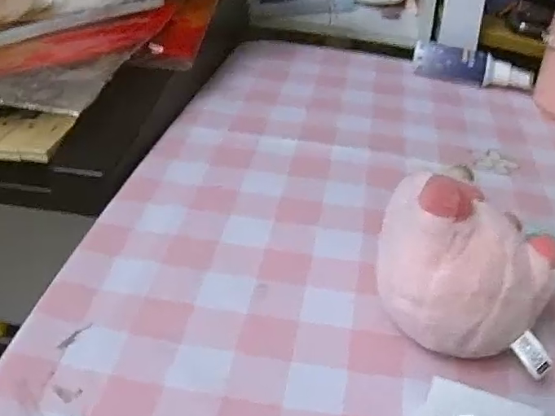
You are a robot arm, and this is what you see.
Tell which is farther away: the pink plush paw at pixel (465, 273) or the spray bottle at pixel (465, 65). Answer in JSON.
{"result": "spray bottle"}
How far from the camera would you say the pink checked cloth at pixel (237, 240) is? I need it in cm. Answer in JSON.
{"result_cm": 35.6}
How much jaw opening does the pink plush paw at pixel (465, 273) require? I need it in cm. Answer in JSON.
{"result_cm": 8.6}
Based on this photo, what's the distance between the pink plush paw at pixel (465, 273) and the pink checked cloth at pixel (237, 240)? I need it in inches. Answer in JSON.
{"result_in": 5.9}
